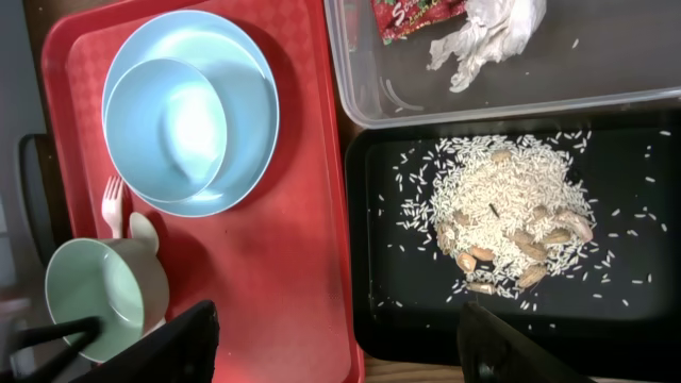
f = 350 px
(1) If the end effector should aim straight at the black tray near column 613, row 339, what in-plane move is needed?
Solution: right 21.7 cm, down 14.8 cm
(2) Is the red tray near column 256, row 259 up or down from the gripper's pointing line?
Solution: down
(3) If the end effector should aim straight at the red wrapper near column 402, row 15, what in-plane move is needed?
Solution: right 4.9 cm, up 8.4 cm
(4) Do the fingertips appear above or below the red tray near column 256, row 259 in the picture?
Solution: below
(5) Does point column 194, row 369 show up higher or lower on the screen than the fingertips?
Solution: lower
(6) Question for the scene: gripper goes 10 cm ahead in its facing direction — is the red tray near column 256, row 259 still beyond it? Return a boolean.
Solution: true
